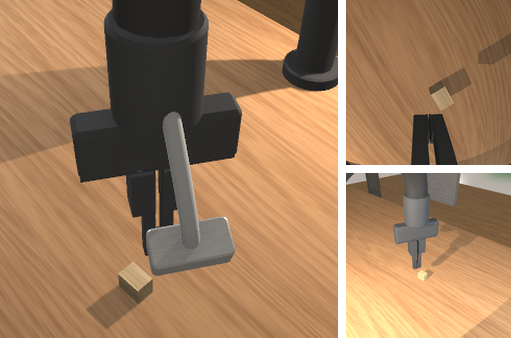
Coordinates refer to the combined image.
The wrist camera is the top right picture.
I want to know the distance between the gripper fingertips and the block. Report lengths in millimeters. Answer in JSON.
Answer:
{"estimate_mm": 44}
